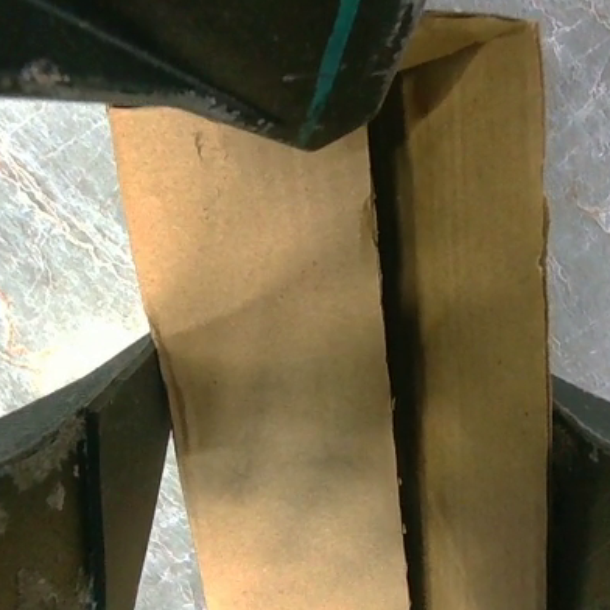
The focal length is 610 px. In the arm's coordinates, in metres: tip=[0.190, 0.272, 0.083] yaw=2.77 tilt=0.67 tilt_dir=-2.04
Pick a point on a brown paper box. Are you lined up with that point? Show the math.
Brown paper box: at (260, 251)
Going straight down, the gripper lands at: (316, 343)
Offset right in the picture: about -0.013 m
Offset up in the picture: about 0.029 m
Picture right, in the arm's axes = (cos(yaw), sin(yaw)) = (cos(2.77), sin(2.77)) = (-0.932, 0.363)
Picture up, in the arm's axes = (-sin(yaw), cos(yaw)) = (-0.363, -0.932)
Move = offset right * picture right + offset up * picture up = -0.013 * (-0.932, 0.363) + 0.029 * (-0.363, -0.932) = (0.002, -0.032) m
Goal = tip + move = (0.190, 0.272) + (0.002, -0.032) = (0.192, 0.240) m
Distance to move = sqrt(0.002^2 + (-0.032)^2) = 0.032 m
Lined up (within 0.02 m)? 0.032 >= 0.02, so no
